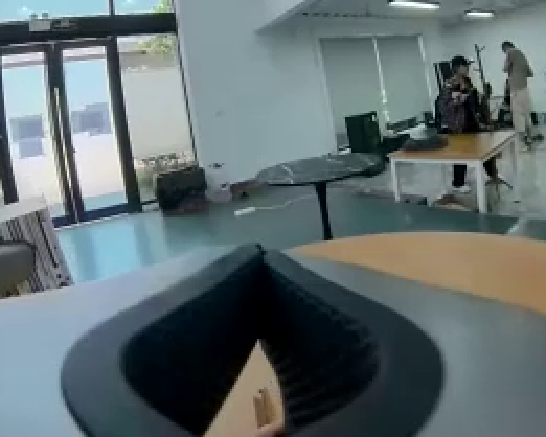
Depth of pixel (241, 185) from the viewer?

around 14.2 ft

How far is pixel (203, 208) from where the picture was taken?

around 13.0 ft

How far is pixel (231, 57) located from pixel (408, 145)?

around 8.7 ft

